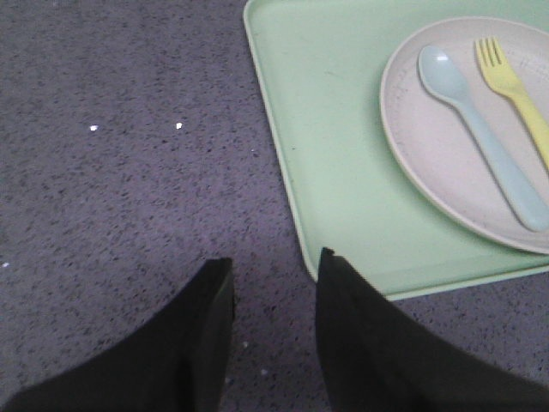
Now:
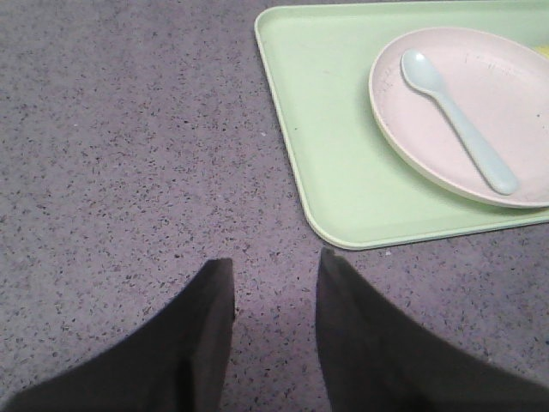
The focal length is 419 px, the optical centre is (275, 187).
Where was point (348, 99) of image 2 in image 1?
[355, 108]
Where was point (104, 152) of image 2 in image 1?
[63, 184]
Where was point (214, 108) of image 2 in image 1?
[198, 123]
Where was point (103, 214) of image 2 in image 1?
[62, 267]
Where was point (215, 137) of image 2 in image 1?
[199, 161]
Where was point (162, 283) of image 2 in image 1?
hidden
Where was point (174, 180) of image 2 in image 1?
[148, 220]
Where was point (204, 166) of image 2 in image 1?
[184, 200]
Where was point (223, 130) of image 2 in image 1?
[208, 150]
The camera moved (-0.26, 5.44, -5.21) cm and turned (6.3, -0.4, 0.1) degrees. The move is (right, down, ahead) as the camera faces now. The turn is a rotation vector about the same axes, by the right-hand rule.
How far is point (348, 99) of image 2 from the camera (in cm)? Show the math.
In image 1: (355, 108)
Lens distortion: small
With the camera's turn undone = (355, 108) rotated by (-6.3, 0.4, -0.1) degrees = (357, 155)
Disparity in y = 155 - 99 = 56 px
Pixels from centre = 155 - 187 = -32 px
Depth = (focal length * move down - pixels from centre * move ahead) / disparity = (419 * 5.44 - (-32) * (-5.21)) / 56 = (2279.36 - 166.72) / 56 = 2112.64 / 56 = 37.7 cm
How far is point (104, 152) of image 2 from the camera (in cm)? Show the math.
In image 1: (63, 184)
Lens distortion: small
With the camera's turn undone = (63, 184) rotated by (-6.3, 0.4, -0.1) degrees = (66, 231)
Disparity in y = 231 - 152 = 79 px
Pixels from centre = 231 - 187 = 44 px
Depth = (focal length * move down - pixels from centre * move ahead) / disparity = (419 * 5.44 - 44 * (-5.21)) / 79 = (2279.36 - (-229.24)) / 79 = 2508.6 / 79 = 31.8 cm
